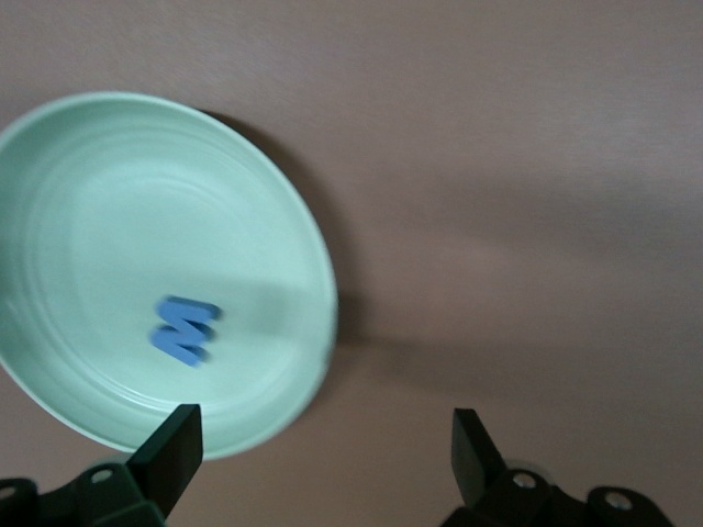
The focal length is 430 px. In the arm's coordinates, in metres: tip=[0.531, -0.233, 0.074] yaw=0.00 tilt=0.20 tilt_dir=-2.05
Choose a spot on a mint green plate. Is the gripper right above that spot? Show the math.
Mint green plate: pixel (135, 202)
Spot straight below the gripper: (349, 340)
Offset right in the image: about -0.113 m
Offset up in the image: about 0.080 m
Image right, in the arm's axes = (cos(yaw), sin(yaw)) = (cos(0.00), sin(0.00)) = (1.000, 0.000)
Image up, in the arm's axes = (-sin(yaw), cos(yaw)) = (0.000, 1.000)
Move = offset right * image right + offset up * image up = -0.113 * (1.000, 0.000) + 0.080 * (0.000, 1.000) = (-0.113, 0.080) m
Goal = tip + move = (0.531, -0.233) + (-0.113, 0.080) = (0.418, -0.153) m
Distance to move = sqrt((-0.113)^2 + 0.080^2) = 0.138 m
Lined up (within 0.02 m)? 0.138 >= 0.02, so no
